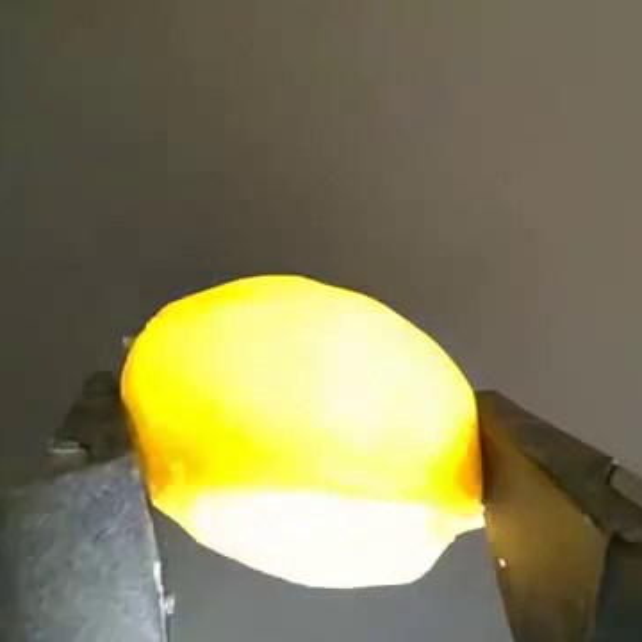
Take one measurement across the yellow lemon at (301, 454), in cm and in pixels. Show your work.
Real size ≈ 5.1 cm
Edge pixels: (301, 277), (301, 582)
Size in the image = 582 − 277 = 305 px
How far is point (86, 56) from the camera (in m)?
0.148
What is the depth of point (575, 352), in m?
0.165
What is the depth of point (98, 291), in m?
0.159
